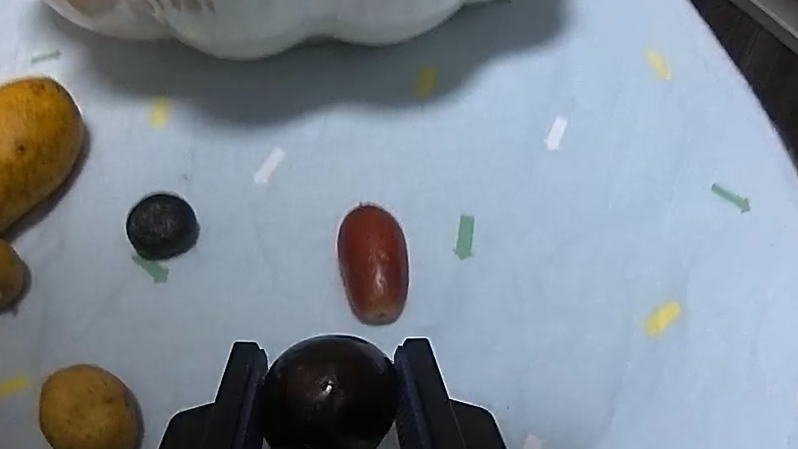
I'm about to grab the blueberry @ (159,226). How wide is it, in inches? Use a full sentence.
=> The width of the blueberry @ (159,226) is 0.8 inches.
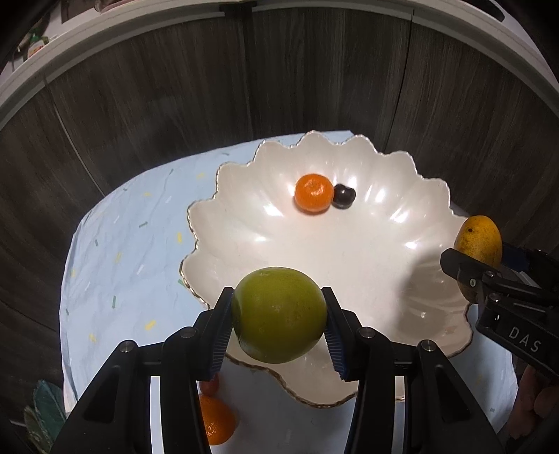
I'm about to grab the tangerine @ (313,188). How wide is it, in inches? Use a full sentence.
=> The width of the tangerine @ (313,188) is 1.7 inches.
